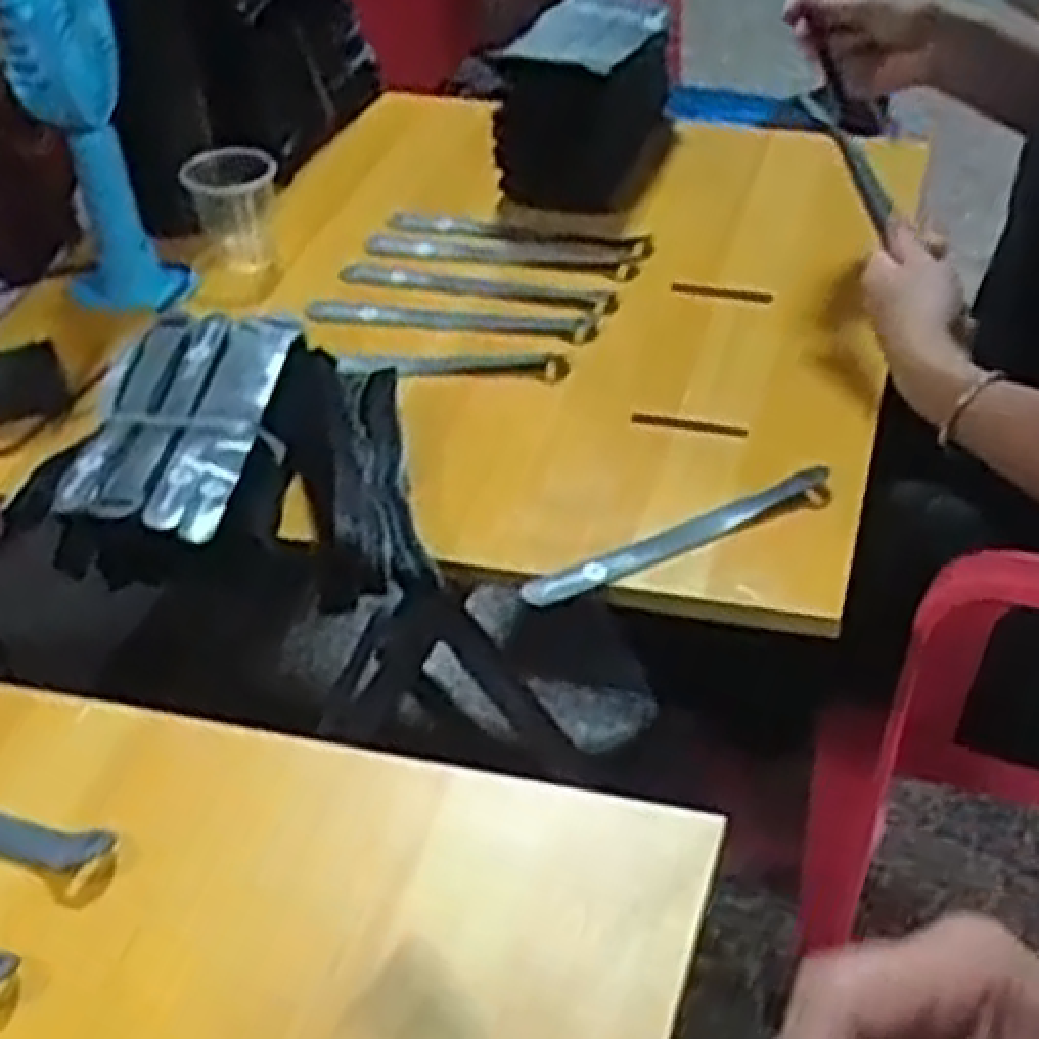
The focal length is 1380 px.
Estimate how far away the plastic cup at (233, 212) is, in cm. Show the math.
Endpoints: (238, 146), (238, 276)
Actual size ≈ 9.3 cm
Apparent size = 276 − 146 = 130 px
Depth = focal length × actual size / apparent size = 1380 × 9.3 / 130 = 98.7 cm
